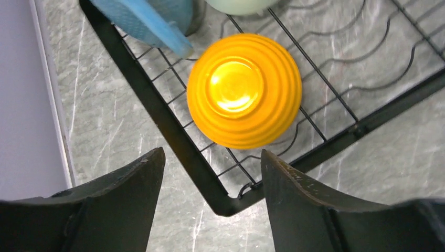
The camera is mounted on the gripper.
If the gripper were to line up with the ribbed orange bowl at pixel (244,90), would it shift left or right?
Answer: right
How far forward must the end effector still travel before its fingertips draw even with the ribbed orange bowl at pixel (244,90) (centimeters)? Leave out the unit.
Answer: 7.2
